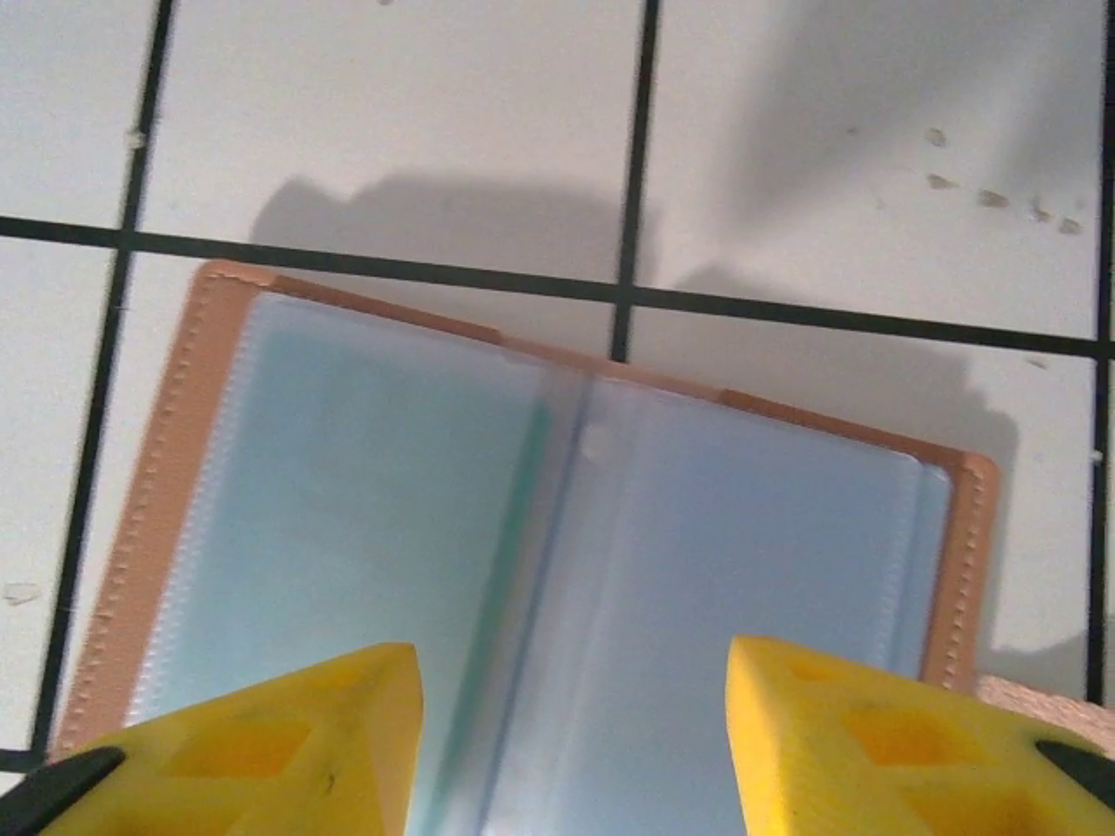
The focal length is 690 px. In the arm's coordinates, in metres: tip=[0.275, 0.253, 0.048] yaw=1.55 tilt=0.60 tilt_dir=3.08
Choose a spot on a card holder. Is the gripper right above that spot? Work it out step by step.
Card holder: at (540, 523)
Going straight down, the gripper lands at: (566, 641)
Error right in the picture ~ -0.003 m
Error up in the picture ~ 0.021 m
Picture right, in the arm's axes = (cos(yaw), sin(yaw)) = (cos(1.55), sin(1.55)) = (0.021, 1.000)
Picture up, in the arm's axes = (-sin(yaw), cos(yaw)) = (-1.000, 0.021)
Move = error right * picture right + error up * picture up = -0.003 * (0.021, 1.000) + 0.021 * (-1.000, 0.021) = (-0.021, -0.003) m
Goal = tip + move = (0.275, 0.253) + (-0.021, -0.003) = (0.254, 0.250) m
Length of the move = sqrt((-0.021)**2 + (-0.003)**2) = 0.021 m
Lined up (within 0.02 m)? 0.021 >= 0.02, so no
